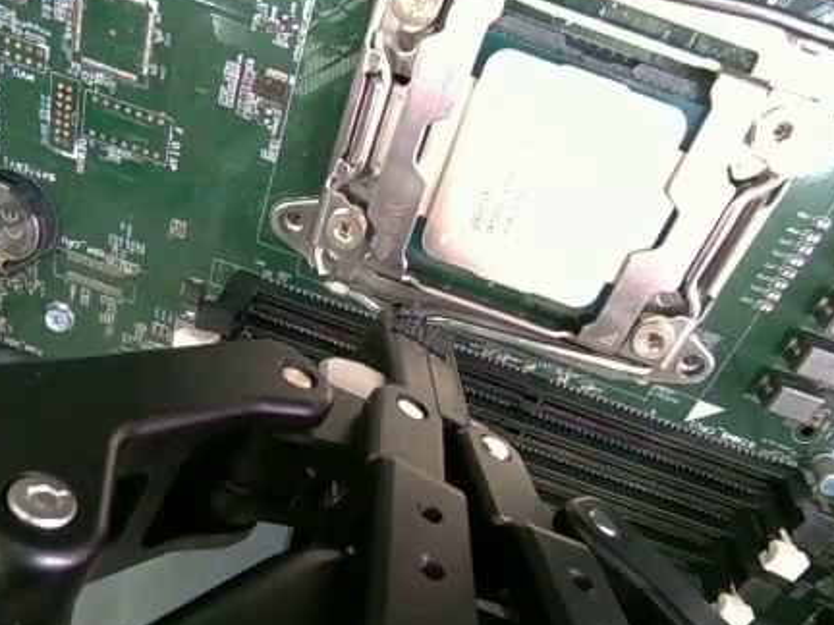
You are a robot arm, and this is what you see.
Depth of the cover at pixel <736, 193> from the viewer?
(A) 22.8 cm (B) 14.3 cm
(B)
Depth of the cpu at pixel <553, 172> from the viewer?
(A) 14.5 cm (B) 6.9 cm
(A)
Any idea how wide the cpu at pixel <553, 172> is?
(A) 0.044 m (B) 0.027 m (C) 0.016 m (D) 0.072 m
(A)
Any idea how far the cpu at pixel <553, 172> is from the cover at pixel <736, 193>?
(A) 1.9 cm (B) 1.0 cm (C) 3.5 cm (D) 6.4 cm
(C)
